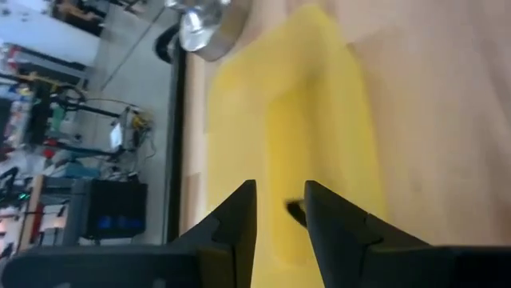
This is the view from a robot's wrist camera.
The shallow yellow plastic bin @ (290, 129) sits 14.7 cm from the gripper's fingertips.
